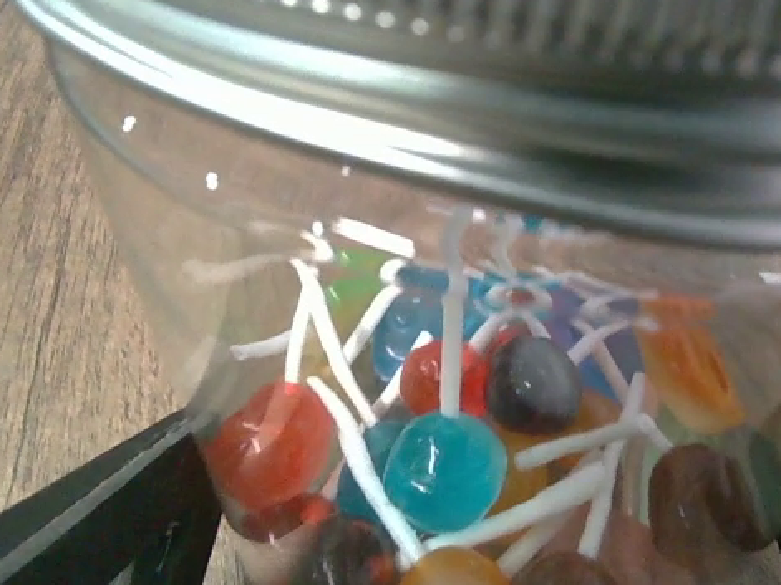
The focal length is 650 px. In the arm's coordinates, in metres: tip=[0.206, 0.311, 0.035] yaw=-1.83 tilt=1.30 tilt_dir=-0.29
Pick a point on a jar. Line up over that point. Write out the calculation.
Jar: pixel (546, 201)
Where the gripper would land: (478, 522)
Error right in the image ~ 0.011 m
Error up in the image ~ 0.059 m
Image right, in the arm's axes = (cos(yaw), sin(yaw)) = (cos(-1.83), sin(-1.83)) = (-0.256, -0.967)
Image up, in the arm's axes = (-sin(yaw), cos(yaw)) = (0.967, -0.256)
Move = error right * image right + error up * image up = 0.011 * (-0.256, -0.967) + 0.059 * (0.967, -0.256) = (0.054, -0.026) m
Target = tip + move = (0.206, 0.311) + (0.054, -0.026) = (0.260, 0.285) m
Distance to move = sqrt(0.054**2 + (-0.026)**2) = 0.060 m
Lined up before moving (within 0.02 m)? 0.060 >= 0.02, so no
